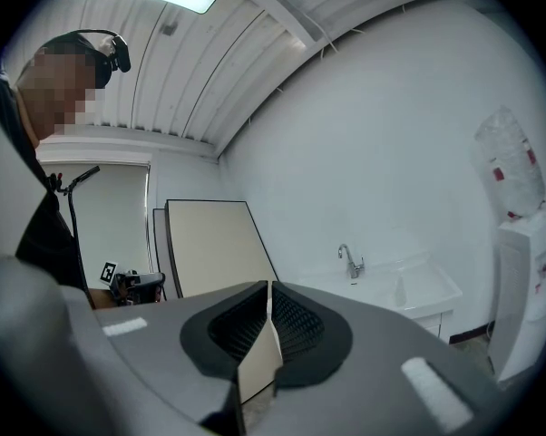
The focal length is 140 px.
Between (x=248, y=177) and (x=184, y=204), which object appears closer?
(x=184, y=204)

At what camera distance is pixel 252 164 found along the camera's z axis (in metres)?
1.626

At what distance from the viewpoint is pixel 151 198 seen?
128.8 centimetres

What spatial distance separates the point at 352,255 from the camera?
3.009ft

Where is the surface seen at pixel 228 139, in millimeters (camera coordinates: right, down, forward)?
(-654, -1152, 1783)

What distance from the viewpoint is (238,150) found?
5.973 ft

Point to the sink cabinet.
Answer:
(419, 298)

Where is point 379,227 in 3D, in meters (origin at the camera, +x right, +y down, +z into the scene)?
(0.714, 0.063, 0.790)

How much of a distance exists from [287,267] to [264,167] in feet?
3.648

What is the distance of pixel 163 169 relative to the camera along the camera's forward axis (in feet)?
4.825

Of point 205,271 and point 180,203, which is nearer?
point 205,271

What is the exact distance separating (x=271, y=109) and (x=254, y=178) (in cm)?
88.0

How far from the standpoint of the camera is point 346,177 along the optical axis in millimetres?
931

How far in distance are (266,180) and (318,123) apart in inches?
30.51

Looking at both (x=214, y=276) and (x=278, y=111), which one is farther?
(x=278, y=111)

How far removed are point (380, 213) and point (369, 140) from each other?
20.73 inches

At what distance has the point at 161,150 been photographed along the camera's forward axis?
1488 millimetres

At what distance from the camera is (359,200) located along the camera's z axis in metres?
0.876
